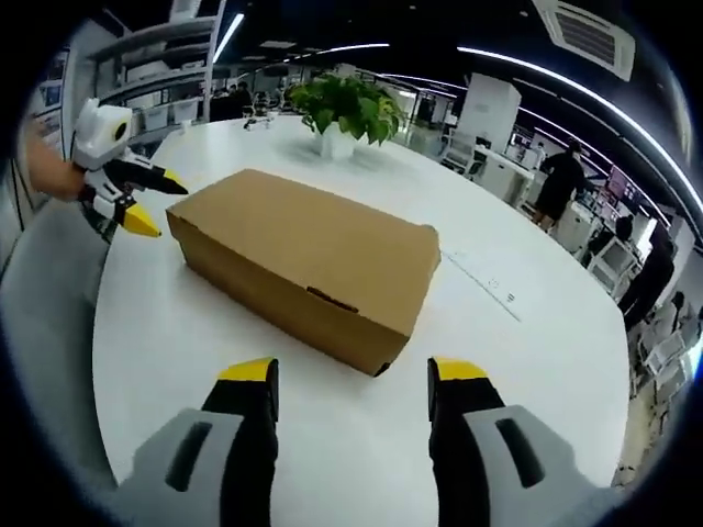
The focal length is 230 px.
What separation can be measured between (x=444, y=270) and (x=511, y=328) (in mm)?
148

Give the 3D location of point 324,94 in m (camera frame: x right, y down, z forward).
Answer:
(-0.079, -0.472, 0.539)

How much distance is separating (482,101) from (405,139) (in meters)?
2.186

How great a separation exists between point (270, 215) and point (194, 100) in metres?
2.383

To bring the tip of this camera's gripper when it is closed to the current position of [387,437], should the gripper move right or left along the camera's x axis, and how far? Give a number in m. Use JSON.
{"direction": "right", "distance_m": 0.020}

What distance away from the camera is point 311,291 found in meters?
0.164

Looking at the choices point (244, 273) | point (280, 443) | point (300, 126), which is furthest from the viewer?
point (300, 126)

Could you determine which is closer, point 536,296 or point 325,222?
point 325,222

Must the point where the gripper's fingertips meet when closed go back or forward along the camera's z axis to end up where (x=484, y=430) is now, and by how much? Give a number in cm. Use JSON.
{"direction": "back", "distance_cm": 8.4}

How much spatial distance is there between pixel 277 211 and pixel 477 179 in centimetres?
329.8

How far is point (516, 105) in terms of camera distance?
137.59 inches

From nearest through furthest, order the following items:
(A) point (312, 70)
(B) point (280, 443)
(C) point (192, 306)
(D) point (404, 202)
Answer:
(B) point (280, 443) → (C) point (192, 306) → (D) point (404, 202) → (A) point (312, 70)

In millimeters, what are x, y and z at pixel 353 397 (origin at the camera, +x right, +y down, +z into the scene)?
(1, 129, 188)

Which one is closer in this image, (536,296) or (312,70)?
(536,296)

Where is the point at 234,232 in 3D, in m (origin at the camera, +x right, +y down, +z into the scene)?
(-0.112, -0.026, 0.199)

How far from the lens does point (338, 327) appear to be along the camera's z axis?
0.577 ft

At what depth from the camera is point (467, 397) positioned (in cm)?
6.3

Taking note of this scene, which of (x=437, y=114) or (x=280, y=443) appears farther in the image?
(x=437, y=114)

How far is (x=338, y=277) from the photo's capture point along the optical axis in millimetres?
179

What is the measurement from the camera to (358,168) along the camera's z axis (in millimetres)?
670

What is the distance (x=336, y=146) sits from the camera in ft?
2.242

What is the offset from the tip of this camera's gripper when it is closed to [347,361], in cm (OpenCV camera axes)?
(-1.6, 4.3, 8.1)

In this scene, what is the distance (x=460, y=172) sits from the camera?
289.8 centimetres

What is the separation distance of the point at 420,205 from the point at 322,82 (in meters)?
0.444

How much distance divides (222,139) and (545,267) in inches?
49.91

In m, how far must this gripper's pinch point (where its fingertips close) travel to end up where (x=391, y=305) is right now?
0.047

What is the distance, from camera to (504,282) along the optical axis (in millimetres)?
364
